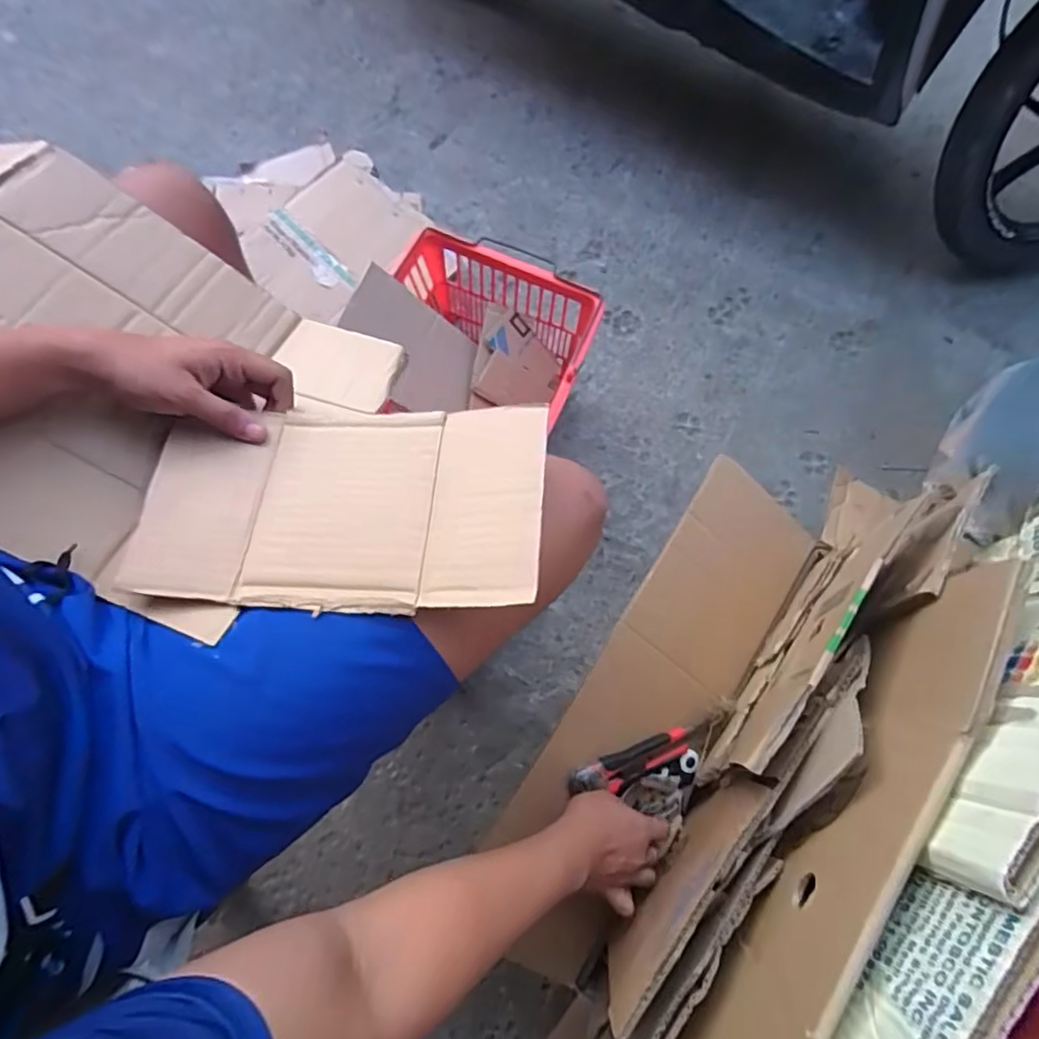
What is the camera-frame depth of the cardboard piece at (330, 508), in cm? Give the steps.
Edge pixels: (139, 516), (542, 508)
Real span across the line of sight ≈ 28.5 cm
Span in pixels = √((542 - 139)² + (516 - 508)²) = 403 px
Focal length ≈ 590 px
Distance = focal length · real span / span in pixels = 590 · 28.5 / 403 = 41.7 cm
